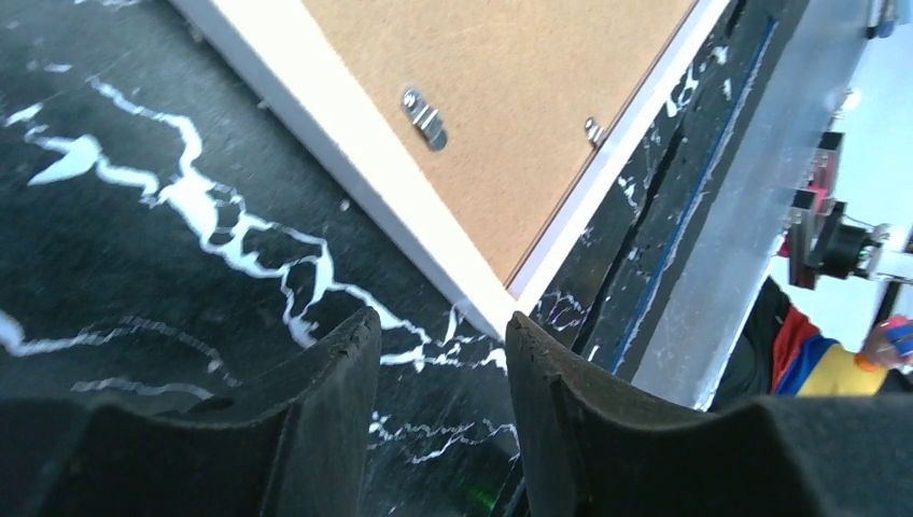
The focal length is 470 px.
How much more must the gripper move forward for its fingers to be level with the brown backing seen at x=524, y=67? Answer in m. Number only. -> 0.086
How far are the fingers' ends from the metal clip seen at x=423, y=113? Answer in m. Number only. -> 0.065
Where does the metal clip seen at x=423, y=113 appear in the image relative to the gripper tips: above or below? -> above
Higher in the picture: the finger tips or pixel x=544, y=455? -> the finger tips
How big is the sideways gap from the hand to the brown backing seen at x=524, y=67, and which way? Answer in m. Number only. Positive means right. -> +0.031
